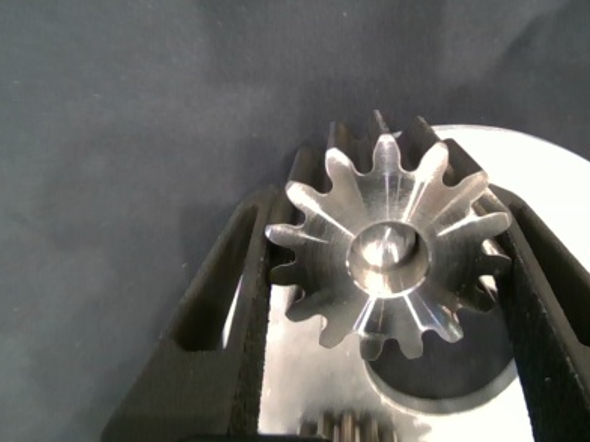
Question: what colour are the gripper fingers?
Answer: Black

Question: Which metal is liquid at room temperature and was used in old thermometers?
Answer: Mercury

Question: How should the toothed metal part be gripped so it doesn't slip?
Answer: Close the jaws evenly on opposite sides of it and keep it level while moving.

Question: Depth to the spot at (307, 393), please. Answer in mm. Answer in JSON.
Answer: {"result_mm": 157}

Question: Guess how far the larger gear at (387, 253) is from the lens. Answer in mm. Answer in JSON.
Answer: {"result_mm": 102}

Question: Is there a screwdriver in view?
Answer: No, none visible

